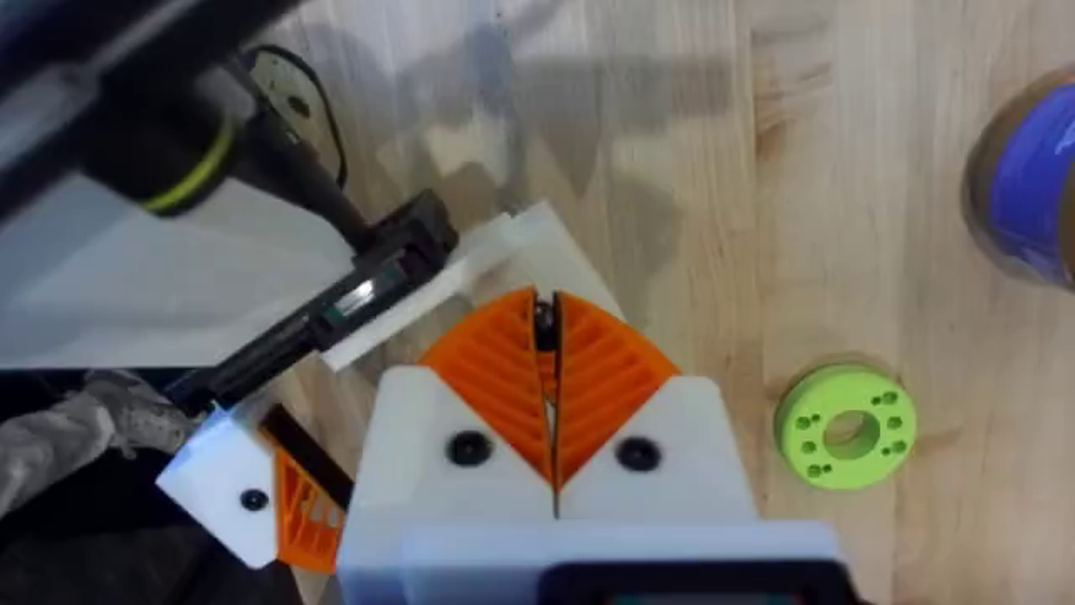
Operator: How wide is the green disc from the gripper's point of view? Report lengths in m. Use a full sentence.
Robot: To fit around the green disc, the fingers should spread 0.090 meters.
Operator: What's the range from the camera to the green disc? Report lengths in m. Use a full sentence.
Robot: The green disc sits 0.396 meters from the camera.
